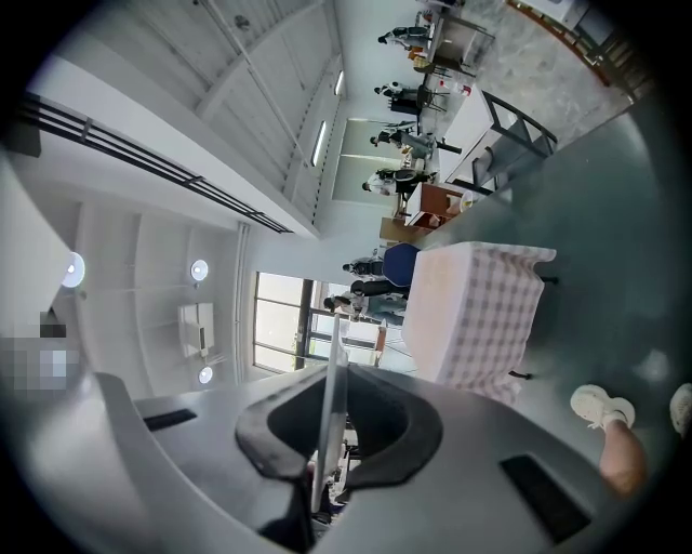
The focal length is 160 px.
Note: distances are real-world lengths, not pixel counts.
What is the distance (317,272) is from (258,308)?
7.946 feet

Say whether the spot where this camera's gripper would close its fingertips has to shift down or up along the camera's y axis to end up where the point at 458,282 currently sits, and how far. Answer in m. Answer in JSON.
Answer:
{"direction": "up", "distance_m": 0.054}

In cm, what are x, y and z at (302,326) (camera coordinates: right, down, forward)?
(-133.4, 131.0, 479.3)

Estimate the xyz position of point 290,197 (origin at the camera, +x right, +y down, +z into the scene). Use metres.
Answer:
(-0.938, -1.441, 2.488)

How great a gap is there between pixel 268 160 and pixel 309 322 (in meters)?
4.174

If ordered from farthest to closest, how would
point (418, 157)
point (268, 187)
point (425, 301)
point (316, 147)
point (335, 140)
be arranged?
1. point (335, 140)
2. point (418, 157)
3. point (316, 147)
4. point (268, 187)
5. point (425, 301)

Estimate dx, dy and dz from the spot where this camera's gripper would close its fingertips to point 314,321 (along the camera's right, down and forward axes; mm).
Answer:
(-967, 1126, 4742)

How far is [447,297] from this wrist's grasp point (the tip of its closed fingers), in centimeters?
65.2

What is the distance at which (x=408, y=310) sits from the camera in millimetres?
1103

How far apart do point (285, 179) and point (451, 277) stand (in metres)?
2.996

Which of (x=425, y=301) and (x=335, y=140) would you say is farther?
(x=335, y=140)

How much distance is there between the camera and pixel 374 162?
4234mm

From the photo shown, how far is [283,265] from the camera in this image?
14.902 ft

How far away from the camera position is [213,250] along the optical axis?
3.961m

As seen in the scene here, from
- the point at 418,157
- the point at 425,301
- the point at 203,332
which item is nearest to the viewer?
the point at 425,301

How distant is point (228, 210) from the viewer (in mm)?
3083

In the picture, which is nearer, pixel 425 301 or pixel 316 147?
pixel 425 301

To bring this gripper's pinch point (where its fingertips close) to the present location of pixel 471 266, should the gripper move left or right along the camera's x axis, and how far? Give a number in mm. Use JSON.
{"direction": "right", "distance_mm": 436}

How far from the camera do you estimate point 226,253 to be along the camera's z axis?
13.799 feet

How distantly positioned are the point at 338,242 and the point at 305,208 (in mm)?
1264

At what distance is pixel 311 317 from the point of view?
484.5 centimetres

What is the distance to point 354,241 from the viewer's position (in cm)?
430.9

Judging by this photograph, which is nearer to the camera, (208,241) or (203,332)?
(203,332)

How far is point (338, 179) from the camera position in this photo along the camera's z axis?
4328 millimetres

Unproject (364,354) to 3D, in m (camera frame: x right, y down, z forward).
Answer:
(0.568, 2.155, 4.704)

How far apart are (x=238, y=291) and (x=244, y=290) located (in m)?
0.256

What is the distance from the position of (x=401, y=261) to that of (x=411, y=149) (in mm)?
3973
